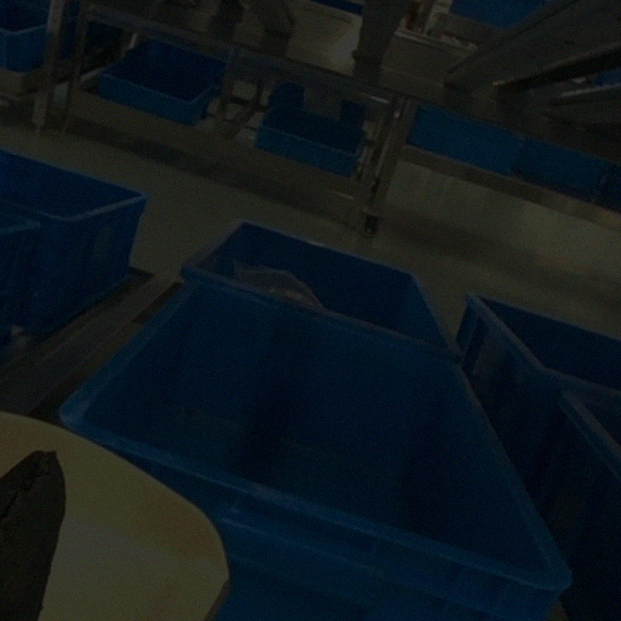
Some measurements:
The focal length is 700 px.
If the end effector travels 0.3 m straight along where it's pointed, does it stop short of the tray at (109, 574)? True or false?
false
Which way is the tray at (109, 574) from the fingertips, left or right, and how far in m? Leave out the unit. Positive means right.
-0.080
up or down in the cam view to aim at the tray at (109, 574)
down
